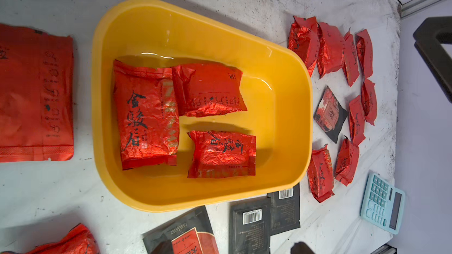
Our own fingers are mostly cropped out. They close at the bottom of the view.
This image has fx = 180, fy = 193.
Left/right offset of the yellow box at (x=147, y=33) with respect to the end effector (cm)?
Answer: Should be 8.2 cm to the left.
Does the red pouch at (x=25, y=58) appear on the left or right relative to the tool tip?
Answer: Pretty sure it's left.
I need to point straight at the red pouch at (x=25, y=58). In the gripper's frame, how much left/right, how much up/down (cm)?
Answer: It's 16.5 cm to the left and 8.3 cm up in the gripper's frame.
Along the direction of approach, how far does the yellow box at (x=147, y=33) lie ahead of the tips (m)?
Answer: 0.137 m more.
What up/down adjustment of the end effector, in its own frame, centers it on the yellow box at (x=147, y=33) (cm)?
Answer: The gripper should go 10.1 cm up.
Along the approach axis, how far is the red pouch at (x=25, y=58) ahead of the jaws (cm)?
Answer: 9.6 cm along the approach axis.
